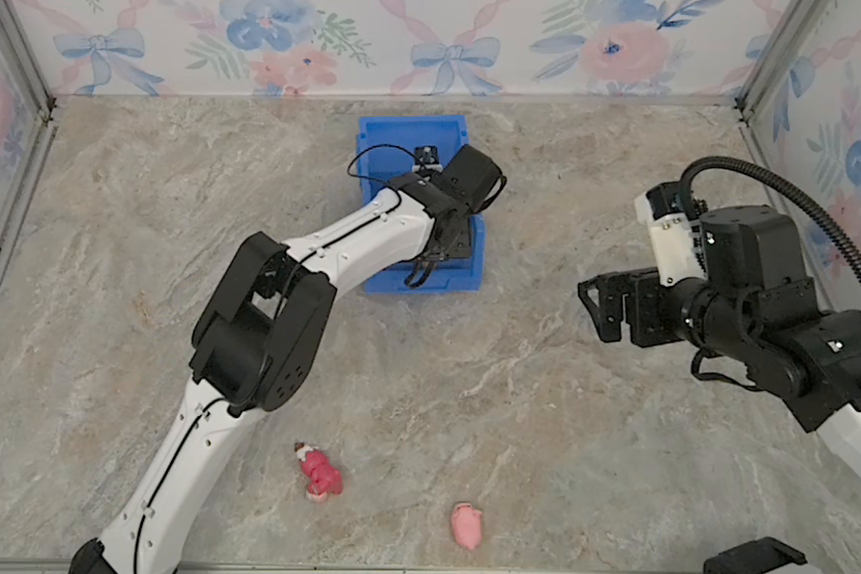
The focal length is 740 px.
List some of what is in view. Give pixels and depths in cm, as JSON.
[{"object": "pink strawberry toy", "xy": [321, 479], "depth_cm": 81.8}, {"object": "pink pig toy", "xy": [467, 520], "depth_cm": 80.8}]
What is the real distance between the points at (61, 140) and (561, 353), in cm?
81.9
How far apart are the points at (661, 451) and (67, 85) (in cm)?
103.8
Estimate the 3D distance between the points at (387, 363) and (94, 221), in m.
0.474
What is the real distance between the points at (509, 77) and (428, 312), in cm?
46.0
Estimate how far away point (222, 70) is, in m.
1.220
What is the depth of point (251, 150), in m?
1.161
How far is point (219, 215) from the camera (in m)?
1.085
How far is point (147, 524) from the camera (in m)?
0.641
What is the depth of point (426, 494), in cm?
84.3
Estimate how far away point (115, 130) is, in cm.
119.1
